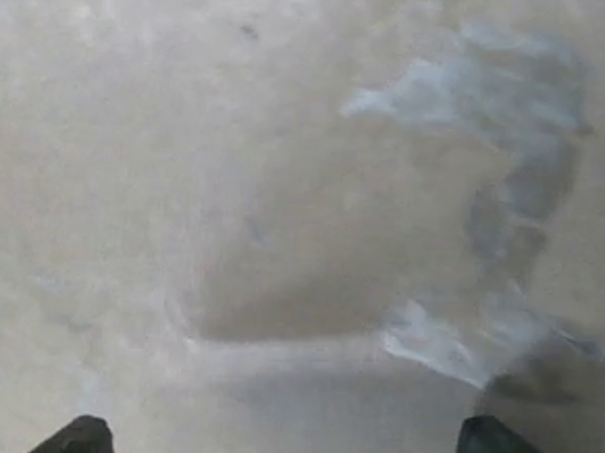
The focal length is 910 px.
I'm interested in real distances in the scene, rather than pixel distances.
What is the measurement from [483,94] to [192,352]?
7.0cm

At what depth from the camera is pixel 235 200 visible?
0.148 meters

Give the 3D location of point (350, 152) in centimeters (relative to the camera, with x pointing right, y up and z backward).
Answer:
(0.7, 1.1, -13.9)

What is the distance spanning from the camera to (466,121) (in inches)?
5.15

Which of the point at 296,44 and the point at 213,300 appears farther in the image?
the point at 213,300

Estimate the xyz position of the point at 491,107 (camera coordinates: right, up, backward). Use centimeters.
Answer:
(2.6, 1.6, -12.9)

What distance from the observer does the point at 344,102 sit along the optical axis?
13.6 centimetres

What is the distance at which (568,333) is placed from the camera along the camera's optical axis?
137 mm

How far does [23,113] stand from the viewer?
15.6cm

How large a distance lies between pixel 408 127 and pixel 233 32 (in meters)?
0.029

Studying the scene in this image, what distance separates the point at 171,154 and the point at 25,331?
5.3 centimetres

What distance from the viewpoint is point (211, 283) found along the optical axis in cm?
15.6

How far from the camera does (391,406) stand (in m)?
0.153

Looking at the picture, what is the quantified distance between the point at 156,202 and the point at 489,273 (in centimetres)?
5.6

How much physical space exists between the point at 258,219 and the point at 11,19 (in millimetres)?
51

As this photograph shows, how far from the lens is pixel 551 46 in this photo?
0.404 feet

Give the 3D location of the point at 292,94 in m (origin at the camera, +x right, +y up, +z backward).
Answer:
(-0.002, 0.019, -0.138)

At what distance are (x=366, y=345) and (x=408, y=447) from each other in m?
0.021

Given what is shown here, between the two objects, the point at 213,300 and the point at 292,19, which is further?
the point at 213,300

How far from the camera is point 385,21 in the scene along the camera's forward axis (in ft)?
0.425

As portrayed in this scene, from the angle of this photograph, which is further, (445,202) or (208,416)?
(208,416)
